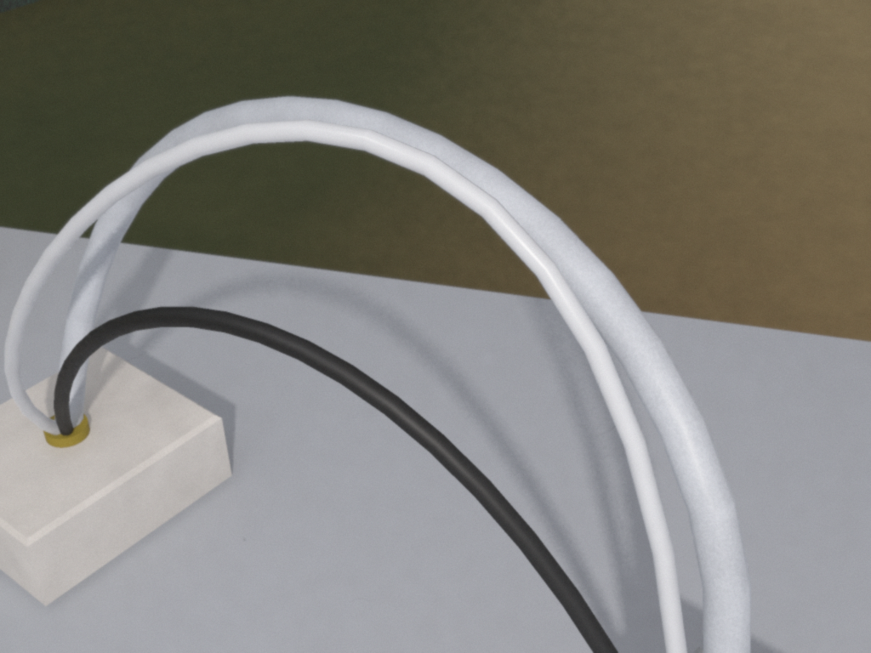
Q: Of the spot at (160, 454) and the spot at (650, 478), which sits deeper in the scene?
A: The spot at (160, 454) lies farther out.
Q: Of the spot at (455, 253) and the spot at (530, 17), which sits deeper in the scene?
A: The spot at (530, 17) lies farther out.
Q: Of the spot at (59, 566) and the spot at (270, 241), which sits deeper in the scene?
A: The spot at (270, 241) lies farther out.
